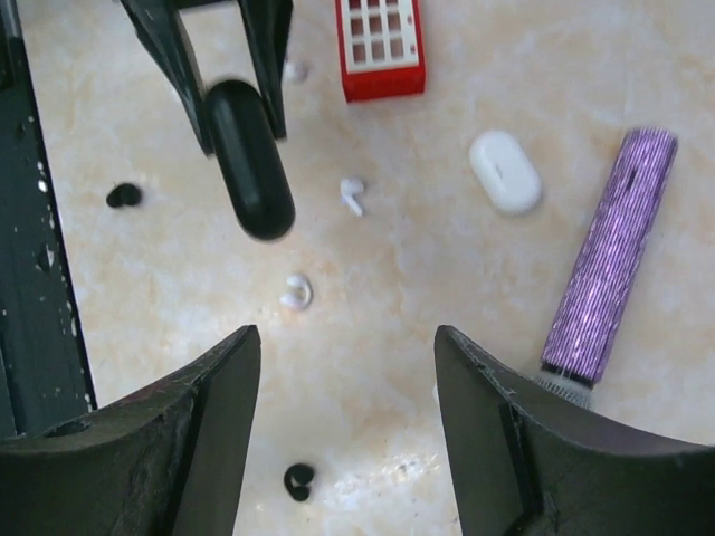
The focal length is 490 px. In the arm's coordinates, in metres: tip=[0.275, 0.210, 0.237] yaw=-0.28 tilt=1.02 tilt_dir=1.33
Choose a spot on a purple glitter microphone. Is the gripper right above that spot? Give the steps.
Purple glitter microphone: pixel (578, 345)
Where the gripper would land: (369, 343)
Error right in the image ≈ 0.140 m
Error up in the image ≈ -0.001 m
Image right, in the arm's axes = (cos(yaw), sin(yaw)) = (cos(-0.28), sin(-0.28)) = (0.961, -0.276)
Image up, in the arm's axes = (-sin(yaw), cos(yaw)) = (0.276, 0.961)
Move = error right * image right + error up * image up = 0.140 * (0.961, -0.276) + (-0.001) * (0.276, 0.961) = (0.134, -0.040) m
New position = tip + move = (0.275, 0.210) + (0.134, -0.040) = (0.409, 0.170) m
Distance to move = sqrt(0.134^2 + (-0.040)^2) = 0.140 m
Lined up (within 0.02 m)? 0.140 >= 0.02, so no
